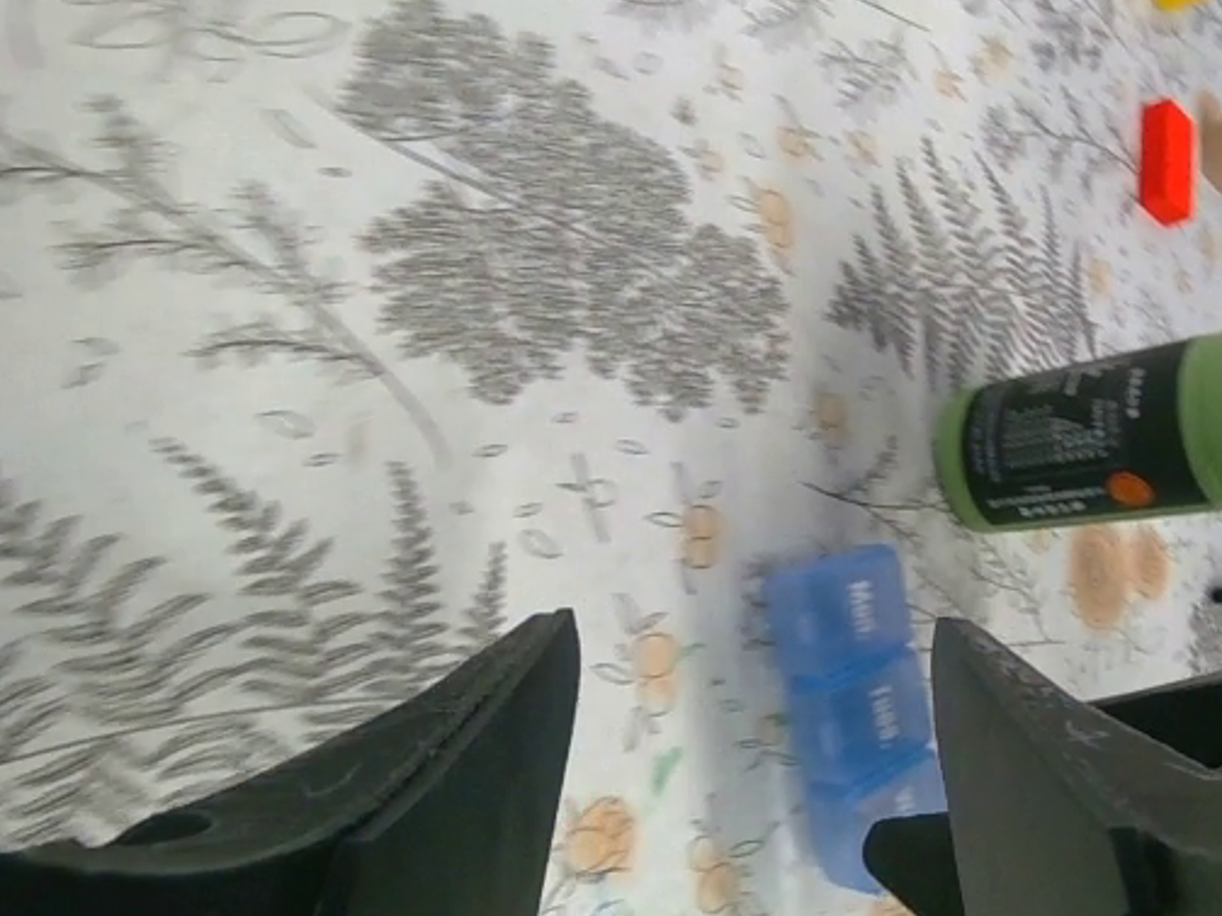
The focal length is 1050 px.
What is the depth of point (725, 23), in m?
0.294
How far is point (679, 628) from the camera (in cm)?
26.0
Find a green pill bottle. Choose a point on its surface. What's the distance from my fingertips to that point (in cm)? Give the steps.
Where the fingertips would meet: pixel (749, 641), depth ≈ 14.9 cm
Green pill bottle: pixel (1186, 426), depth ≈ 27.9 cm
Ahead = object depth - fingertip depth = 27.9 - 14.9 = 13.0 cm
Right of the fingertips ≈ 11.5 cm
Down from the fingertips ≈ -4.1 cm
Distance = √(ahead² + right² + down²) = √(13.0² + 11.5² + (-4.1)²) = 17.8 cm
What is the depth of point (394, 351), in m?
0.217
